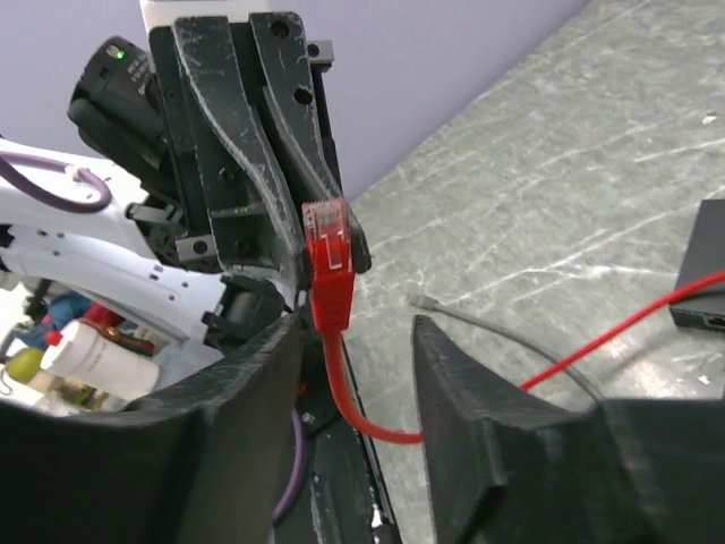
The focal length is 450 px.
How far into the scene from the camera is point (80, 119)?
0.785ft

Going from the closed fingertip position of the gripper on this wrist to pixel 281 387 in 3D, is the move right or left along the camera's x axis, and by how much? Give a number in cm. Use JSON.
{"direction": "left", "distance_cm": 1.8}

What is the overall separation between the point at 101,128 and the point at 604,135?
46.9 cm

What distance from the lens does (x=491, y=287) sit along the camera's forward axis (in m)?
0.454

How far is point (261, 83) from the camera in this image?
17.4 cm

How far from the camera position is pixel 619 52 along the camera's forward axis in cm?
54.4

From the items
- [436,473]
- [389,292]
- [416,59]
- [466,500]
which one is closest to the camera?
[466,500]

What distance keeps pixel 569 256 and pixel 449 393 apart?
0.377 metres

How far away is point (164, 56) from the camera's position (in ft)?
0.579

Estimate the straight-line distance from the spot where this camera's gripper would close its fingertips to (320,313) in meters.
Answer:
0.017

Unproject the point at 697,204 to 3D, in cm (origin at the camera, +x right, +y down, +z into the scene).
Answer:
(27.3, -5.5, 37.0)

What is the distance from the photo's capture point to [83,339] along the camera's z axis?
70.2cm

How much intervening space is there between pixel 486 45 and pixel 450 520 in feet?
2.421

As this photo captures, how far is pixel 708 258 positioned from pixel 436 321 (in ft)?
0.793

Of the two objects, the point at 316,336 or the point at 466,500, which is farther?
the point at 316,336

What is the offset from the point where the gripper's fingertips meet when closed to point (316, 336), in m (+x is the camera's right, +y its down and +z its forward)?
(-0.062, 0.063, 0.403)

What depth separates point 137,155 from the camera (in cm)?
25.5

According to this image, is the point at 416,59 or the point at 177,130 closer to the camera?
the point at 177,130

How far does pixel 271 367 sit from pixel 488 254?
408 mm

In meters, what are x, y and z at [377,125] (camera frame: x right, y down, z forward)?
(0.011, -0.230, 0.711)

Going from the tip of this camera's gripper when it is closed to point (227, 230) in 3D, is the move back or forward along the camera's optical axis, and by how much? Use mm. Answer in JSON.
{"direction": "forward", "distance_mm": 34}

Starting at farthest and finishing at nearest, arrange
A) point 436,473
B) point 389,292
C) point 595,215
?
1. point 389,292
2. point 595,215
3. point 436,473

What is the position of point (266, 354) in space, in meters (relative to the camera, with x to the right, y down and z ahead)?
(-0.025, 0.020, 0.105)

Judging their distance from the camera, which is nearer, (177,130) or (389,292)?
(177,130)

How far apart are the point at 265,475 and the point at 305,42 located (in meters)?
0.160

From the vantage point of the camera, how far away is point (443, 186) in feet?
1.986

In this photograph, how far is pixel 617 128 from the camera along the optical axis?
47.2 centimetres
